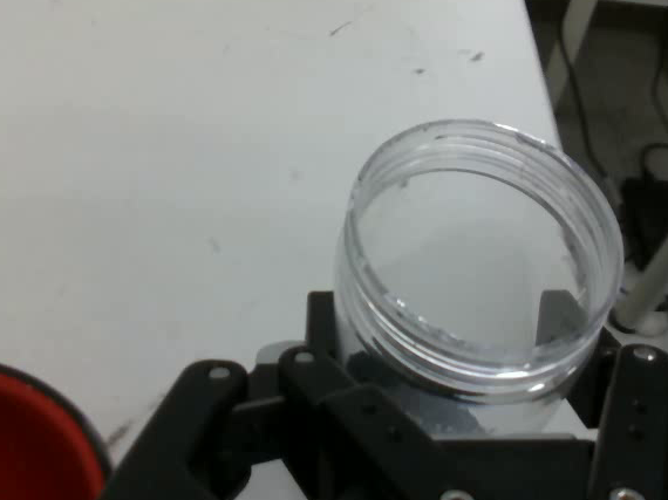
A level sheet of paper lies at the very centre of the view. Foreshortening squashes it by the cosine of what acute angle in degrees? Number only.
37
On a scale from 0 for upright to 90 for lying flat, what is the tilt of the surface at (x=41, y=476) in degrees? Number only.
28
